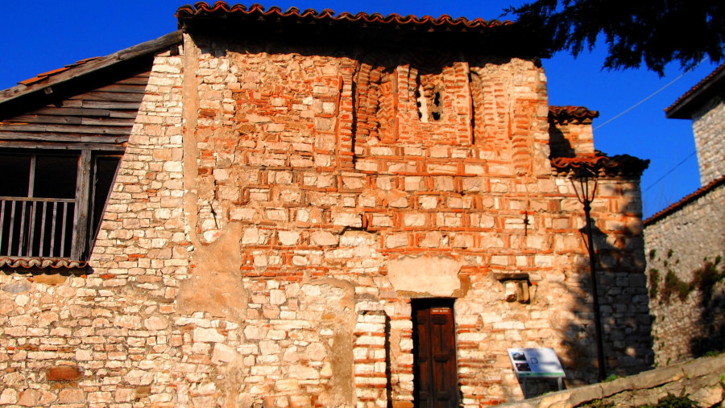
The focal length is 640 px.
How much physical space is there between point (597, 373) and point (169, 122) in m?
6.29

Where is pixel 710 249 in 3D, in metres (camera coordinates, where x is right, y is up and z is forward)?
(7.74, -1.02, 14.17)

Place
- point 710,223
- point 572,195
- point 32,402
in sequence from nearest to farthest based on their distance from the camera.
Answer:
point 32,402 → point 572,195 → point 710,223

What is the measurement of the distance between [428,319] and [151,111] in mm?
4473

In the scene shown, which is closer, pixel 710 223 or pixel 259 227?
pixel 259 227

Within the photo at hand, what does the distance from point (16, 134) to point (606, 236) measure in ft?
25.3

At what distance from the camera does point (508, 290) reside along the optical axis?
8055 mm

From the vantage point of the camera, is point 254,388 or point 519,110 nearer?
point 254,388

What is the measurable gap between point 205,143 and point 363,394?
3.71m

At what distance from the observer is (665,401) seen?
5906 millimetres

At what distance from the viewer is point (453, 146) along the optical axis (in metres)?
8.69

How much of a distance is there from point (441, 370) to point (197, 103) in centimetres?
463

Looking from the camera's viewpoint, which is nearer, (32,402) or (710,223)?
(32,402)

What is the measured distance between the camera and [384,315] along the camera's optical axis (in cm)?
780

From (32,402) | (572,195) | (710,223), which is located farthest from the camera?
(710,223)

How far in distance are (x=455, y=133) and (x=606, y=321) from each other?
3156 millimetres

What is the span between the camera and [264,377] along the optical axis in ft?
24.6

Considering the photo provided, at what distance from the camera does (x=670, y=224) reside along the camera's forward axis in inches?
621

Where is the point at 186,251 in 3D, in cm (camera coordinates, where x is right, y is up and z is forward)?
(-216, -58, 782)

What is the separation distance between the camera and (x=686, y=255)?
49.1 ft

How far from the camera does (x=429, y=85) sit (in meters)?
9.05

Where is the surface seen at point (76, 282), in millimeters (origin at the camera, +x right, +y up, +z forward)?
(-3411, -943, 7617)

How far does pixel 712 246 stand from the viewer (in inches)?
557
